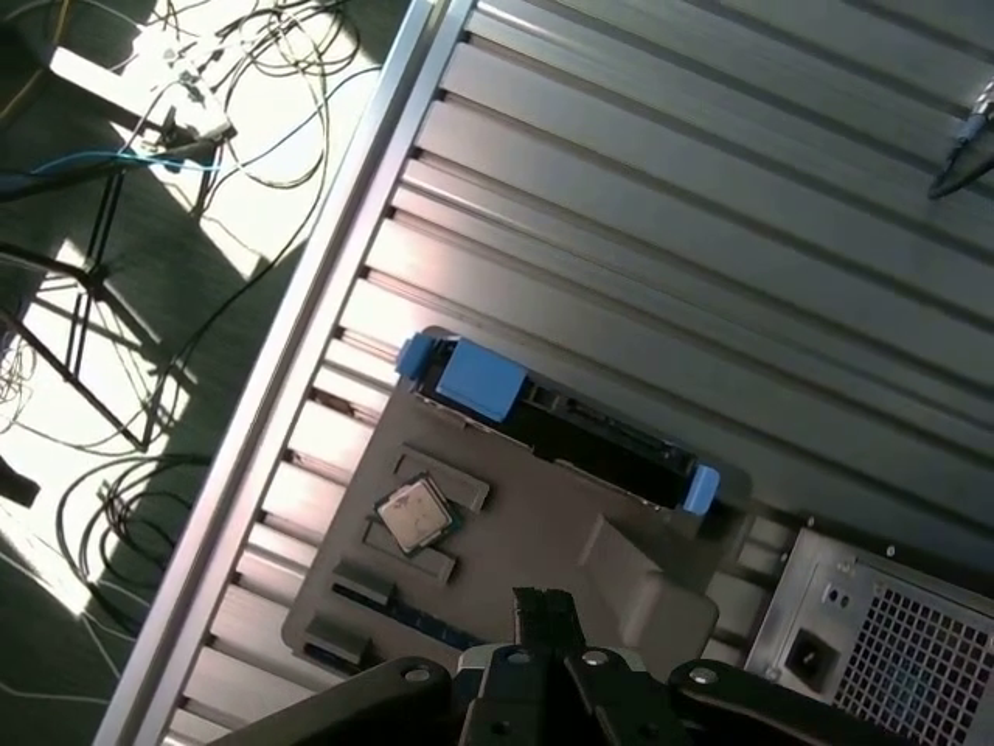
[request] camera frame is x right, y down, z forward. where is the loose processor chip, in cm?
[reply] (-4.8, 7.5, 34.9)
[request] What translation vector, in cm, points from the camera to the disk? Axes: x right, y down, z forward.
[reply] (2.5, 1.8, 21.6)
